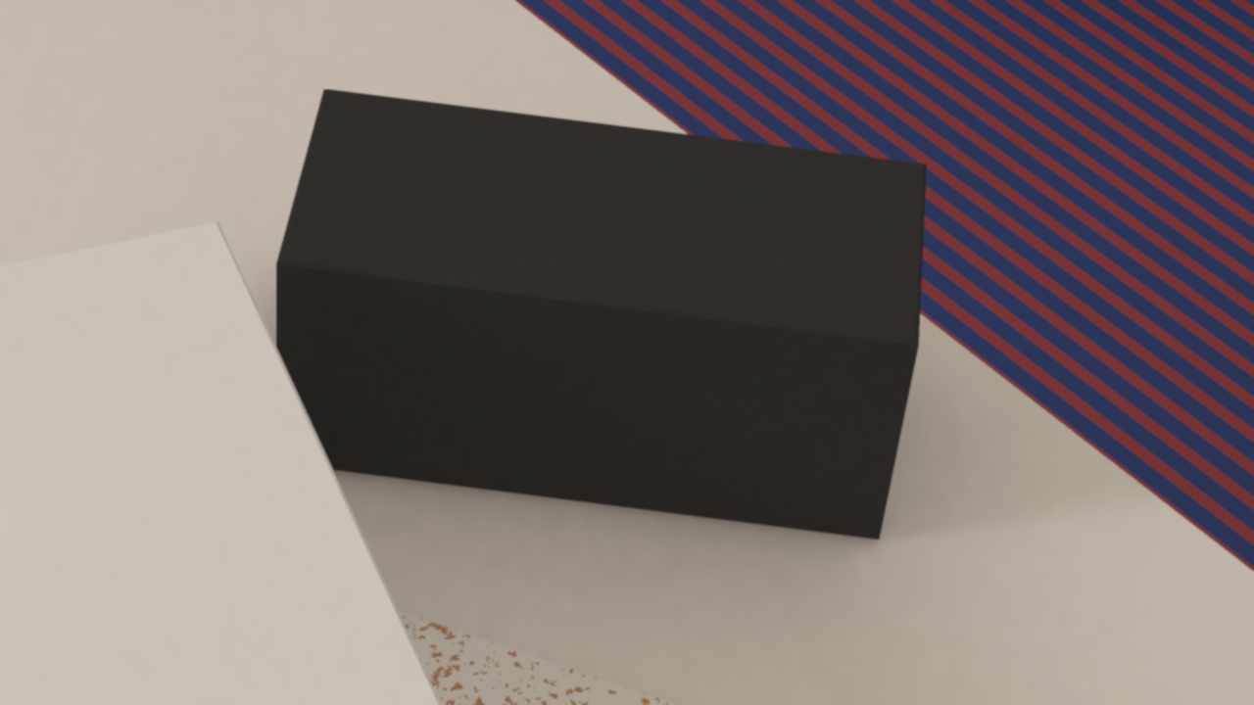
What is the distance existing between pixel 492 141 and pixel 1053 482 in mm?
149

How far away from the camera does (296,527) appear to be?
0.563 meters

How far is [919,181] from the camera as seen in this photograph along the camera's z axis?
2.206 ft

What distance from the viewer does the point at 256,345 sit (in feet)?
1.955

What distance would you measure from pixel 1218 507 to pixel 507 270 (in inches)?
40.44

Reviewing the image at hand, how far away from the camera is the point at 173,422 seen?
1.900 ft

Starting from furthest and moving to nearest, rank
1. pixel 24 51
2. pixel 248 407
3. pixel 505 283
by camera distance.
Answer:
pixel 24 51 > pixel 505 283 > pixel 248 407

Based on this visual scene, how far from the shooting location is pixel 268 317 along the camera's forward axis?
2.341 ft

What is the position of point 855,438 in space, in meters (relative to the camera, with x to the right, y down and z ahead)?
(0.049, 0.018, 0.656)

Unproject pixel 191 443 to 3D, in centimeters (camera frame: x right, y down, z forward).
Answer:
(-8.2, 1.7, 57.6)

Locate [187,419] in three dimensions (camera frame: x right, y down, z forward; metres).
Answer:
(-0.083, 0.013, 0.580)

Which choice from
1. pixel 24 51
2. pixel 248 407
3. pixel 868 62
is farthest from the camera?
pixel 868 62

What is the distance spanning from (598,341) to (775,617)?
0.072 meters

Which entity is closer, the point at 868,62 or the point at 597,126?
the point at 597,126

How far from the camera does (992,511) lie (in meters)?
0.687

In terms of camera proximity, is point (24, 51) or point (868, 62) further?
point (868, 62)

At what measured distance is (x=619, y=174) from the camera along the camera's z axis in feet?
2.185

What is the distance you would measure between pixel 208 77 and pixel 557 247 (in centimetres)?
16.3

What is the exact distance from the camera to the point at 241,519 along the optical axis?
22.16 inches

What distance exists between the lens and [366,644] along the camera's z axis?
0.544 meters

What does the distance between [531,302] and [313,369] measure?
0.053m

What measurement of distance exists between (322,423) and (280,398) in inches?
3.28

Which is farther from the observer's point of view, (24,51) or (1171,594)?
(24,51)
